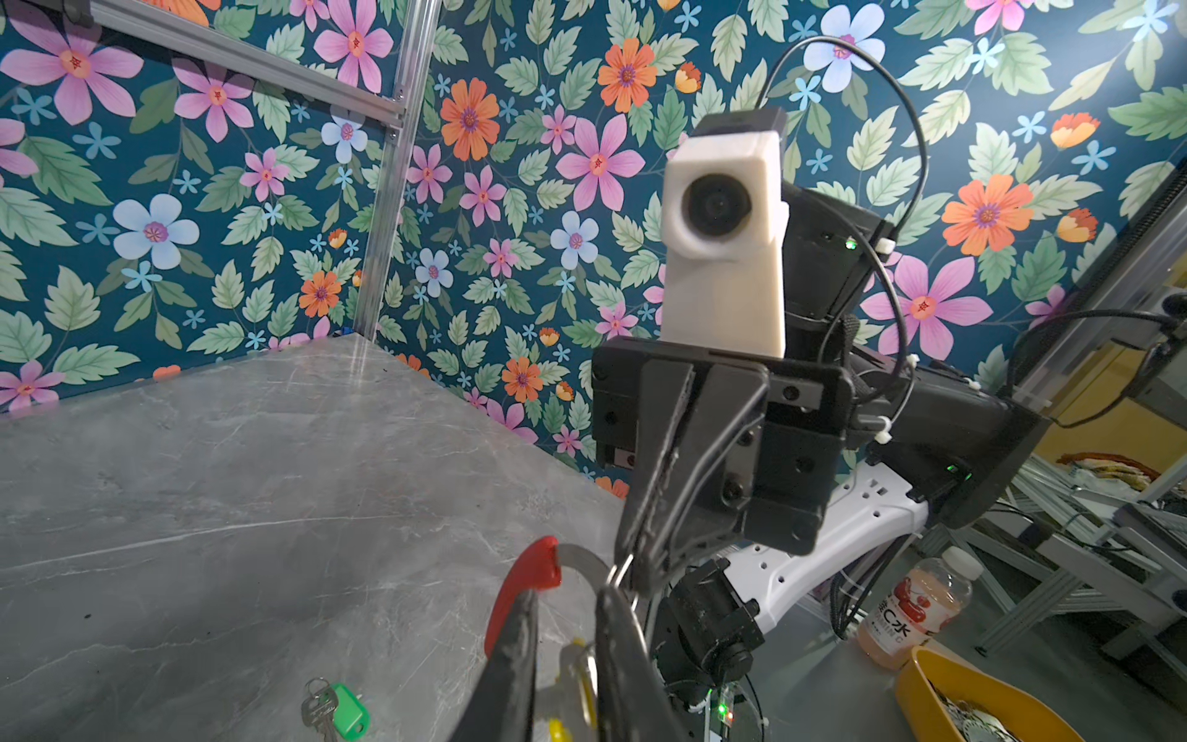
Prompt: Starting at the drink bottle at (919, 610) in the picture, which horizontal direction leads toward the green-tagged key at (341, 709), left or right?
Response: Left.

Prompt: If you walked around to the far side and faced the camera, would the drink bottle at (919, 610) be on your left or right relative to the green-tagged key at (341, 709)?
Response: Left.

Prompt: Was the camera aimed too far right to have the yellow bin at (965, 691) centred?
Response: No.

